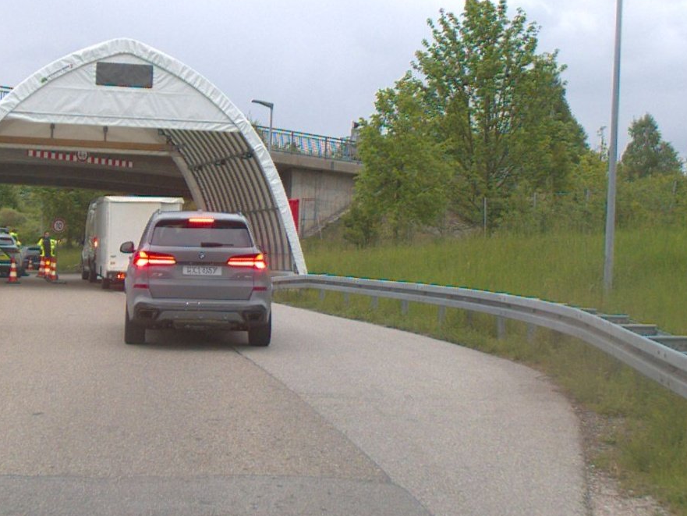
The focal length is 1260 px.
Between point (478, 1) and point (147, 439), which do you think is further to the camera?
point (478, 1)

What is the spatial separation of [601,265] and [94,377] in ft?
38.5

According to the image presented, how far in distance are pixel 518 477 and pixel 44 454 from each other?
10.5 feet

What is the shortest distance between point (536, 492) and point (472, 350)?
374 inches

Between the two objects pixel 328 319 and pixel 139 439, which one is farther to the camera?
pixel 328 319

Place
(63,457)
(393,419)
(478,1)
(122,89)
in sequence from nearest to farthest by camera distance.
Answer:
(63,457)
(393,419)
(122,89)
(478,1)

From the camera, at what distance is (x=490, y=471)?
8530 mm

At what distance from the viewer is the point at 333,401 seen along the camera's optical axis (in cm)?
1171

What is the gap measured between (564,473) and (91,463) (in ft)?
10.2

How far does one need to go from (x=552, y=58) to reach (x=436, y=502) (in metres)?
47.2

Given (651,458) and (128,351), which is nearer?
(651,458)

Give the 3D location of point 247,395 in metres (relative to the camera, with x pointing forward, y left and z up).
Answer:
(11.75, 0.90, -1.22)

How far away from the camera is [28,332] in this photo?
1899 centimetres

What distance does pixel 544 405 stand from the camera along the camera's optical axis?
11.8m

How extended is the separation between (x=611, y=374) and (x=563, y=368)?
939 millimetres

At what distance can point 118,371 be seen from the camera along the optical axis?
13474 mm

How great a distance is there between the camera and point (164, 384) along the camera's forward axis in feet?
41.1

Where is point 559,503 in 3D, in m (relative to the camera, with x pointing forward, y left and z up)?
(7.66, -1.27, -1.38)

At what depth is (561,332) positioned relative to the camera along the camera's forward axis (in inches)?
642

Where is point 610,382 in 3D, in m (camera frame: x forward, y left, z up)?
(12.77, -2.61, -1.17)

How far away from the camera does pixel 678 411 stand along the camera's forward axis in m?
10.7

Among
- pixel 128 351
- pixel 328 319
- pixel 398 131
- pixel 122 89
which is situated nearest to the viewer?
pixel 128 351

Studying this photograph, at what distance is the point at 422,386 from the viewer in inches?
509
